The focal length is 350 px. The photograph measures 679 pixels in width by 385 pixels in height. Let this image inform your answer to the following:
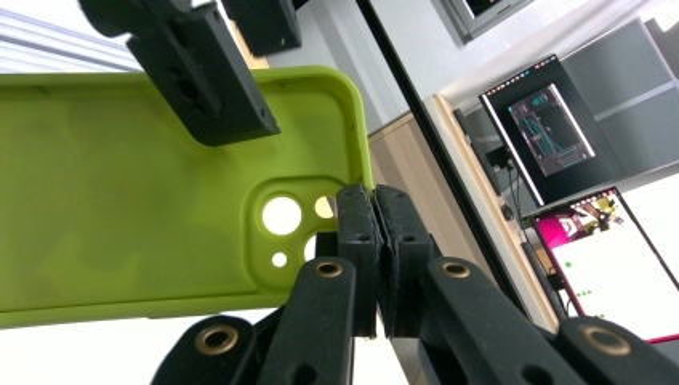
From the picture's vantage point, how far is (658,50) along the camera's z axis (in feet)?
5.337

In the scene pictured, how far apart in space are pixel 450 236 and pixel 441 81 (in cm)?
62.8

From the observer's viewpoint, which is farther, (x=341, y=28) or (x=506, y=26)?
(x=341, y=28)

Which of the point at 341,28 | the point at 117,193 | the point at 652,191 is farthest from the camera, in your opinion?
the point at 652,191

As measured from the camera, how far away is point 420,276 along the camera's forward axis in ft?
0.239

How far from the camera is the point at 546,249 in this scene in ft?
5.183

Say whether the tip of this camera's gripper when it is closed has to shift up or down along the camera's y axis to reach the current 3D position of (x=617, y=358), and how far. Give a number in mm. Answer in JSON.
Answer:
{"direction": "down", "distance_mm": 17}

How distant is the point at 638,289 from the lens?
1388mm

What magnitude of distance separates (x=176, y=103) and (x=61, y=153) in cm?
3.7

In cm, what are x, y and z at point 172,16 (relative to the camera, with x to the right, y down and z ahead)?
(-3.8, -4.0, 7.9)

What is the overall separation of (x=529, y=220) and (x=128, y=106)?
1.810 metres

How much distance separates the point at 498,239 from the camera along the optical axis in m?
1.298

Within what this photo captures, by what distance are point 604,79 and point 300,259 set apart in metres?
2.184

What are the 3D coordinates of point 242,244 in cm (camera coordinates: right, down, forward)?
(-2.7, 1.5, 9.9)

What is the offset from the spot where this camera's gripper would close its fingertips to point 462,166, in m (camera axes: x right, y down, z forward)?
(0.463, -0.106, 1.220)

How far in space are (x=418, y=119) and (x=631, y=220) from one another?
1.043 metres

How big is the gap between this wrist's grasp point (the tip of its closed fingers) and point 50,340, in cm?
21.7

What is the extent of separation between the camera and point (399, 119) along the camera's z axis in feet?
4.891

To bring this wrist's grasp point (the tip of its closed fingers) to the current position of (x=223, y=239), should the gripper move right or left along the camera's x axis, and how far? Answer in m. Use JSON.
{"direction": "left", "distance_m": 0.042}

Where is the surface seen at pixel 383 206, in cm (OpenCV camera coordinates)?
(1.1, 0.4, 8.9)

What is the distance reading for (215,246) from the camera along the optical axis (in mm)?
98

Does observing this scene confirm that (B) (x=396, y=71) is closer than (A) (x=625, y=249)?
Yes

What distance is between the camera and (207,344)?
52 mm

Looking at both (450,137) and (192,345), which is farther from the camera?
(450,137)

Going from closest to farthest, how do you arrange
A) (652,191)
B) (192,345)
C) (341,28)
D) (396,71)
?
(192,345) < (396,71) < (341,28) < (652,191)

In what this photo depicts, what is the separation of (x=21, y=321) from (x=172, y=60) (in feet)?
0.256

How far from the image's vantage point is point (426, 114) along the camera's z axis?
3.727 ft
